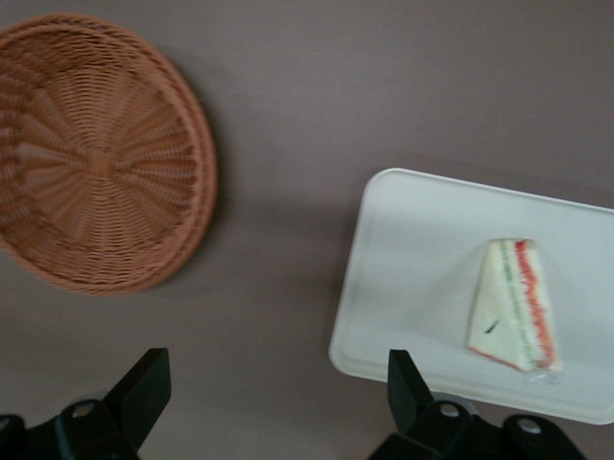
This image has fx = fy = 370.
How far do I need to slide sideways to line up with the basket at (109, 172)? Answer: left 220 millimetres
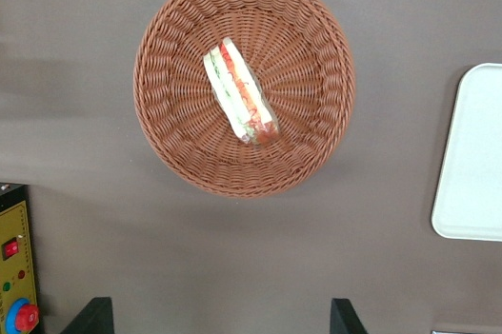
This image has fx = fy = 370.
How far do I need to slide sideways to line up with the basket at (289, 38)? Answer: right 65 millimetres
